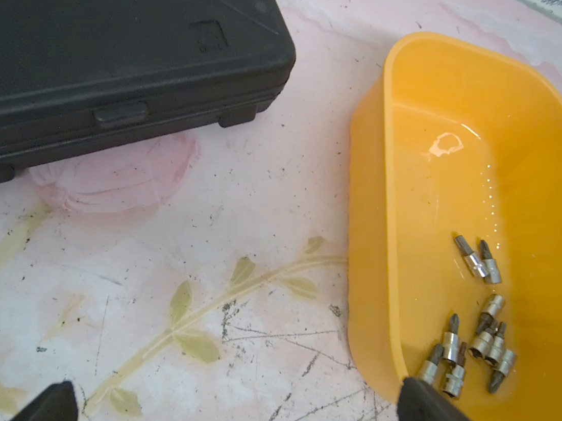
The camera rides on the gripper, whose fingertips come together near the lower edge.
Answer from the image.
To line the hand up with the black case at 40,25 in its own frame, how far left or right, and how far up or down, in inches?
3.9 in left / 3.4 in up

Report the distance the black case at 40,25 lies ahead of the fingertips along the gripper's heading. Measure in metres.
0.133 m

